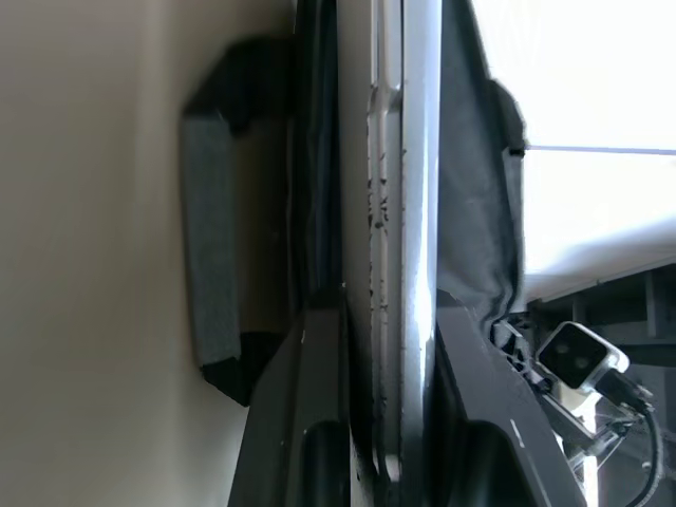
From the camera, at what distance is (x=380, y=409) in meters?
0.07

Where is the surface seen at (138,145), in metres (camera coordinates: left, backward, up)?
(0.050, -0.103, 0.027)

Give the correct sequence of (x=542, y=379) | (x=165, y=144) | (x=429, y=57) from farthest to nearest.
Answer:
(x=542, y=379) > (x=165, y=144) > (x=429, y=57)

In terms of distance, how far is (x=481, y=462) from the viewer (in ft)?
0.19

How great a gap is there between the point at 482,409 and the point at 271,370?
0.03 metres

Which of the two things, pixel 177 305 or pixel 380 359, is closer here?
pixel 380 359

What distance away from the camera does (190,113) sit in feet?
0.39

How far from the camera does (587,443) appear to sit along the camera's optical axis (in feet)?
0.94

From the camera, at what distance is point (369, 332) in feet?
0.22

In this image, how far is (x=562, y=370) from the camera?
30.5 cm

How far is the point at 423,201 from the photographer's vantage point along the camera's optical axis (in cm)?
6.1

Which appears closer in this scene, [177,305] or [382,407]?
[382,407]

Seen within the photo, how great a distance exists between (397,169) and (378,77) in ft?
0.05

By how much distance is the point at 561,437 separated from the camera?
29.3cm

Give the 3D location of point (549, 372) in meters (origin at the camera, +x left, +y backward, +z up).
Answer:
(-0.157, -0.306, -0.088)

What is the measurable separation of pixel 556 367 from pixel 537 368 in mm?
14

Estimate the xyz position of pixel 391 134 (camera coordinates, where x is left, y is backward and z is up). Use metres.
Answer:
(-0.008, -0.061, 0.017)

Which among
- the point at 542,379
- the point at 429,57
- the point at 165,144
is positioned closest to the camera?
the point at 429,57

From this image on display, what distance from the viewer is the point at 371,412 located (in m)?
0.07

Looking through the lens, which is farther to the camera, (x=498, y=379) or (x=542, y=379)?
(x=542, y=379)
